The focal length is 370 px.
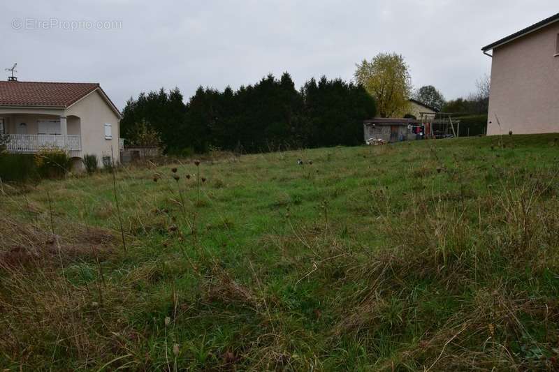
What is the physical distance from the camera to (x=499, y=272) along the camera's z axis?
2316 mm

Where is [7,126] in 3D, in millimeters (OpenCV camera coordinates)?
(-17969, -3921, 24344)

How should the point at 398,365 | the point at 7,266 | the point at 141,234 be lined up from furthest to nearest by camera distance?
the point at 141,234 → the point at 7,266 → the point at 398,365

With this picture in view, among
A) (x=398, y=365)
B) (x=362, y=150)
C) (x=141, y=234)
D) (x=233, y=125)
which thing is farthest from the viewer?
(x=233, y=125)

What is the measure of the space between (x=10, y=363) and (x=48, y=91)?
27379mm

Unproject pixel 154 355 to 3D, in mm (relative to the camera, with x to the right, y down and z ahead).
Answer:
(-688, 931, 2021)

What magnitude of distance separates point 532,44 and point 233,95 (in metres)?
18.3

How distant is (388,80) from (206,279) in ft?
139

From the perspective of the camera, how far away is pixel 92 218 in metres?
5.05

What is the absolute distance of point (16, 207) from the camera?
504 centimetres

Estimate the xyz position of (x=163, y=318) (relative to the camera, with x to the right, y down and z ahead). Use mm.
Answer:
(-752, 858, 2383)

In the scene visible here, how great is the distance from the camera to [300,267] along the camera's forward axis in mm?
2891

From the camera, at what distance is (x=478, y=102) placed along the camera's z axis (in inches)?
1758

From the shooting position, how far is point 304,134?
1006 inches

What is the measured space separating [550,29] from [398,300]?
15726 mm

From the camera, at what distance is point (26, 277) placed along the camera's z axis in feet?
9.04

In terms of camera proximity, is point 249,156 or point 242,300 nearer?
point 242,300

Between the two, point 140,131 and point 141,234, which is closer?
point 141,234

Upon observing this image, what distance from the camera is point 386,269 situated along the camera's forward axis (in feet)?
8.32

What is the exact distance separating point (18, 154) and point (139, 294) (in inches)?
513

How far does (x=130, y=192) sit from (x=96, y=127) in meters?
22.4

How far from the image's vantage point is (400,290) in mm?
2396

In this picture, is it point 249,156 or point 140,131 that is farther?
point 140,131
